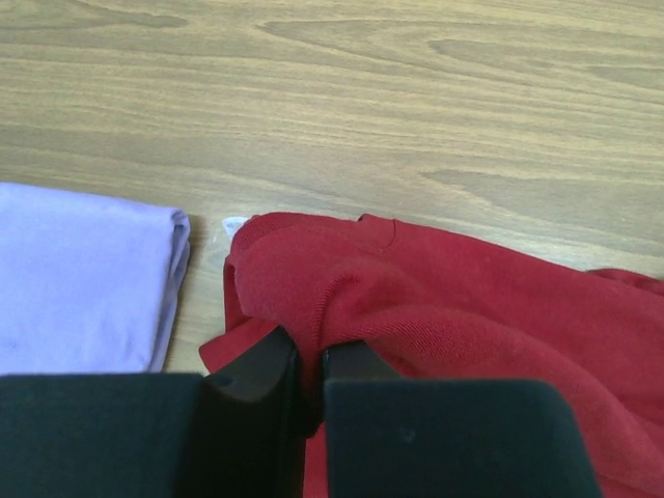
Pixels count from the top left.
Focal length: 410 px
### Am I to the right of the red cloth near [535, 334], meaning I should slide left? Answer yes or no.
No

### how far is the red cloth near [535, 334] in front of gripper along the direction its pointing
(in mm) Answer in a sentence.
Counting only the direction the gripper points, the red cloth near [535, 334] is ahead of the jaw tips by 48 mm.

